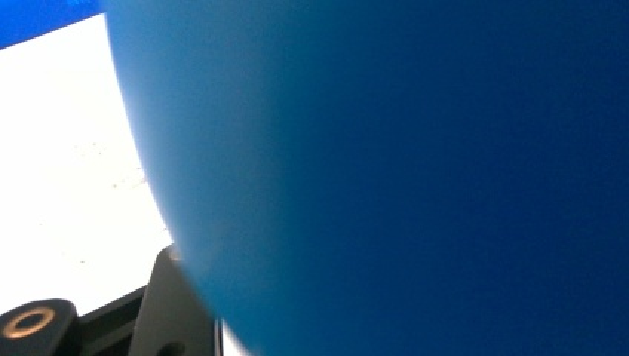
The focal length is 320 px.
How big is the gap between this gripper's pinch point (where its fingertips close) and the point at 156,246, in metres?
0.120

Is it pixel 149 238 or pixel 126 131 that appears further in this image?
pixel 126 131

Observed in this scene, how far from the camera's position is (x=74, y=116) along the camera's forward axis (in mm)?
249

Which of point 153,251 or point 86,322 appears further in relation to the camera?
point 153,251

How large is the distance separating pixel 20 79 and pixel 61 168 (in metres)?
0.137

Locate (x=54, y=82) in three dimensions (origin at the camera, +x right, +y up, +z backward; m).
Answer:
(-0.227, 0.083, -0.280)

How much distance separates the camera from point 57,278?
0.542 ft

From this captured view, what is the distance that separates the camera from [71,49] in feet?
1.037

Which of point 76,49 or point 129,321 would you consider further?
point 76,49

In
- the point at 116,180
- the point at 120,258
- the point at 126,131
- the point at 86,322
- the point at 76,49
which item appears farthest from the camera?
the point at 76,49

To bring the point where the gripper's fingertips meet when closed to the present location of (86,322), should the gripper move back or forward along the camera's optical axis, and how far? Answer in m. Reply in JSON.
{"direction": "back", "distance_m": 0.043}

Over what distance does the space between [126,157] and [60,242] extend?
0.067 meters

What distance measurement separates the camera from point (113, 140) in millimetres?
232

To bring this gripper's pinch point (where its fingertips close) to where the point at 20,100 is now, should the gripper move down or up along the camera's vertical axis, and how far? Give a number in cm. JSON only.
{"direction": "up", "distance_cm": 7.0}

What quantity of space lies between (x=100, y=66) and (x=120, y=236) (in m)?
0.200

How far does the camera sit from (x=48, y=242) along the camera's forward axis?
17.8 cm

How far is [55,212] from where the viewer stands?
0.627ft

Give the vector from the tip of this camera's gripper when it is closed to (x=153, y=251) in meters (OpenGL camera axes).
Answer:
(-0.097, -0.034, -0.063)

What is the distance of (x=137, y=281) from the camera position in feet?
0.539

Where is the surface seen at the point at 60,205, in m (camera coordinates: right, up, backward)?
(-0.155, -0.017, -0.195)

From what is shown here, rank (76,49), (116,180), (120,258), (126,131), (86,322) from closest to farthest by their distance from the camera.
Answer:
(86,322) → (120,258) → (116,180) → (126,131) → (76,49)

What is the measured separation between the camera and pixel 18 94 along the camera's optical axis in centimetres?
26.8

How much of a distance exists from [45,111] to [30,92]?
0.036 metres

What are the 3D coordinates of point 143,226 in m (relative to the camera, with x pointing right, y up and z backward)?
(-0.099, -0.028, -0.185)

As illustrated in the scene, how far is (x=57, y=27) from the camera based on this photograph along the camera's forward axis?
34.2 centimetres

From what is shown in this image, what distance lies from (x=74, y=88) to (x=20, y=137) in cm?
6.2
